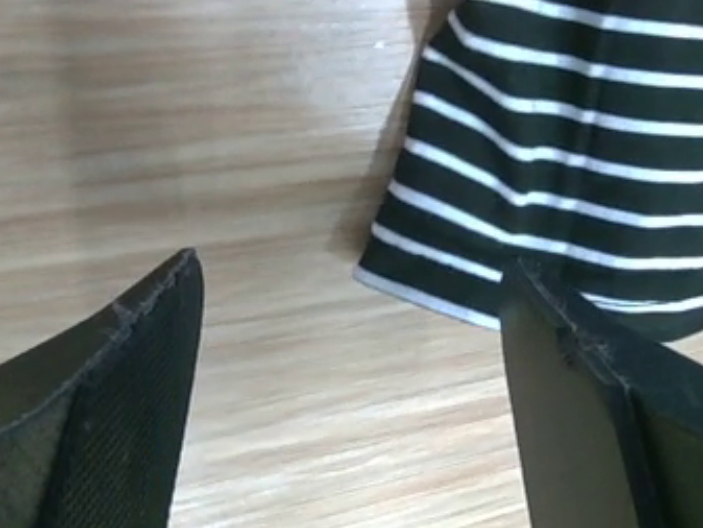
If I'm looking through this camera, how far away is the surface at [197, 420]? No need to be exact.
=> 7 in or so.
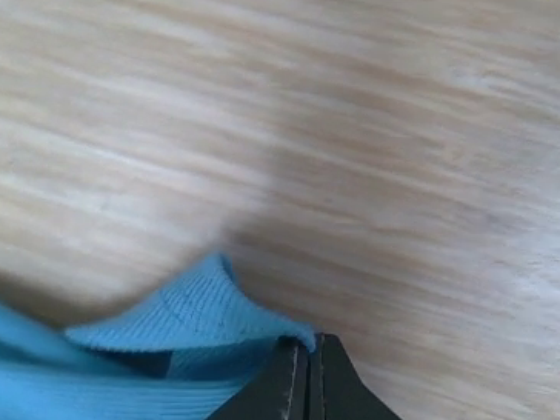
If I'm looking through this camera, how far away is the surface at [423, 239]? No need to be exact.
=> 5 in or so.
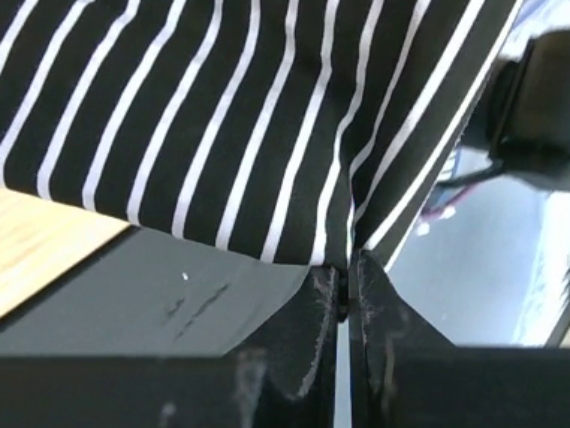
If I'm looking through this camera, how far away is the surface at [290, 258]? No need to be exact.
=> 6 in or so.
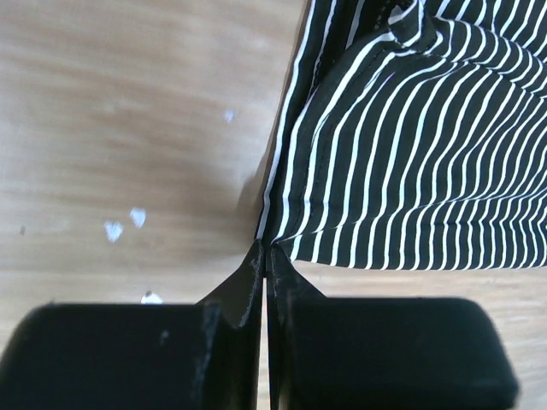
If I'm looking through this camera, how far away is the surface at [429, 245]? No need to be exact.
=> 8 in or so.
